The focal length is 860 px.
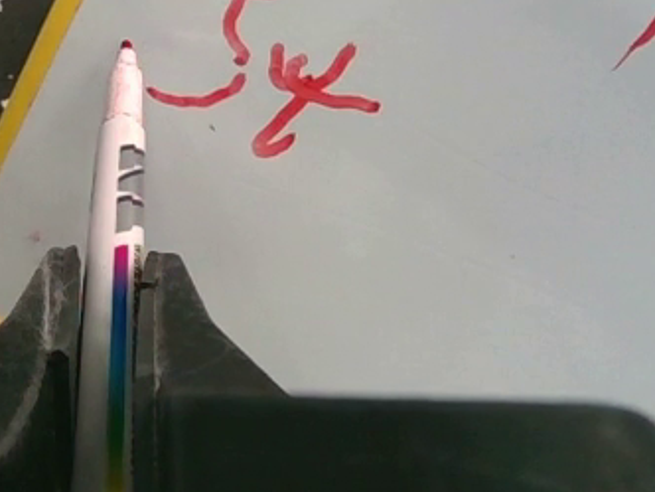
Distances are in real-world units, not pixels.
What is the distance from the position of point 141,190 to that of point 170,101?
0.182 ft

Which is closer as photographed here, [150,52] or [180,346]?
[180,346]

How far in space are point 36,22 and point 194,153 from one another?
0.468 feet

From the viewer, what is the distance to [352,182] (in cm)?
19.9

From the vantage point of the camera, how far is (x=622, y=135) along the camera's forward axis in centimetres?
17.9

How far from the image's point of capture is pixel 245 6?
0.189 meters

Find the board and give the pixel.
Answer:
(588, 340)

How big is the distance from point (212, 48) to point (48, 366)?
0.122 m

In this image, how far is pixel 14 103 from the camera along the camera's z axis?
218 millimetres

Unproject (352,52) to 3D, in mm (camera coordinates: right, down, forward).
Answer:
(5, -42, 187)

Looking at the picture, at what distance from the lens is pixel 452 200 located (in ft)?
0.637

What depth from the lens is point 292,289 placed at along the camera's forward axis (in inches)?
8.48

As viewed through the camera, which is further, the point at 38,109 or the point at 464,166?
the point at 38,109

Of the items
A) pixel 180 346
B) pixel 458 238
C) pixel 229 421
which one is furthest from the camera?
pixel 458 238

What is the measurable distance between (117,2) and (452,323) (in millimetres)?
109

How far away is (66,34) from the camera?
205 millimetres

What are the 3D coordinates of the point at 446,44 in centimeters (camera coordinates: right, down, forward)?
(2.4, -4.2, 18.1)

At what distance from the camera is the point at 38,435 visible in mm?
70

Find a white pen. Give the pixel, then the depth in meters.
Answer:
(117, 281), 0.127 meters
